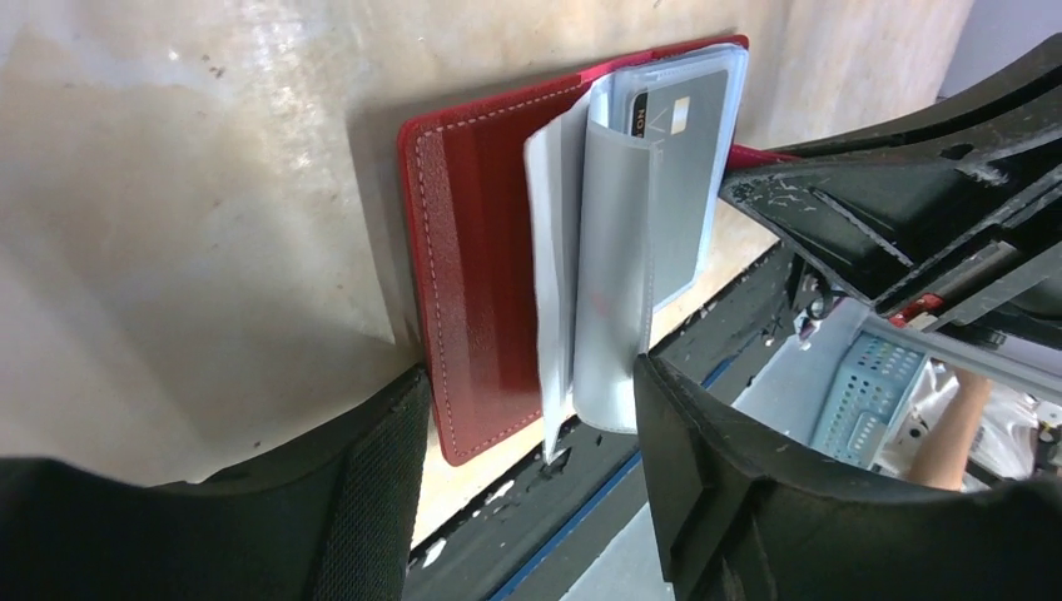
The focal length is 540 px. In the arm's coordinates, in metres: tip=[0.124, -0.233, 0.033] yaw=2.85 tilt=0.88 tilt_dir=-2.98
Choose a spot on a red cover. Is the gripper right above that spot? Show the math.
Red cover: at (462, 140)
Going straight down, the gripper lands at: (496, 346)
Gap right in the image ≈ -0.009 m
Gap up in the image ≈ 0.061 m
Image right, in the arm's axes = (cos(yaw), sin(yaw)) = (cos(2.85), sin(2.85)) = (-0.958, 0.287)
Image up, in the arm's axes = (-sin(yaw), cos(yaw)) = (-0.287, -0.958)
Move = gap right * image right + gap up * image up = -0.009 * (-0.958, 0.287) + 0.061 * (-0.287, -0.958) = (-0.009, -0.061) m
New position = tip + move = (0.124, -0.233) + (-0.009, -0.061) = (0.115, -0.294) m
Distance to move = sqrt((-0.009)^2 + (-0.061)^2) = 0.062 m
Lined up (within 0.02 m)? 0.062 >= 0.02, so no
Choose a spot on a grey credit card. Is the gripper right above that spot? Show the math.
Grey credit card: at (676, 109)
Going straight down, the gripper lands at: (496, 346)
Gap right in the image ≈ 0.073 m
Gap up in the image ≈ 0.059 m
Image right, in the arm's axes = (cos(yaw), sin(yaw)) = (cos(2.85), sin(2.85)) = (-0.958, 0.287)
Image up, in the arm's axes = (-sin(yaw), cos(yaw)) = (-0.287, -0.958)
Move = gap right * image right + gap up * image up = 0.073 * (-0.958, 0.287) + 0.059 * (-0.287, -0.958) = (-0.087, -0.036) m
New position = tip + move = (0.124, -0.233) + (-0.087, -0.036) = (0.037, -0.269) m
Distance to move = sqrt((-0.087)^2 + (-0.036)^2) = 0.094 m
Lined up (within 0.02 m)? 0.094 >= 0.02, so no
